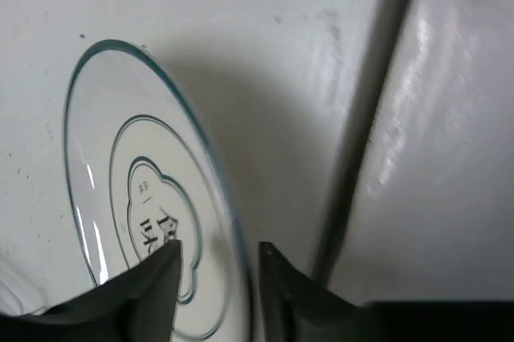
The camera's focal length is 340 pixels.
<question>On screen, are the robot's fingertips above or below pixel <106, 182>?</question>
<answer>below</answer>
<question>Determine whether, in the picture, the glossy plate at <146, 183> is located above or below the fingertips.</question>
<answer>above</answer>
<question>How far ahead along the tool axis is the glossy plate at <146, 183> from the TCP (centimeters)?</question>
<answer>~6.6 centimeters</answer>
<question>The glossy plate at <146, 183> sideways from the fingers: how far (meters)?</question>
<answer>0.048 meters to the left</answer>
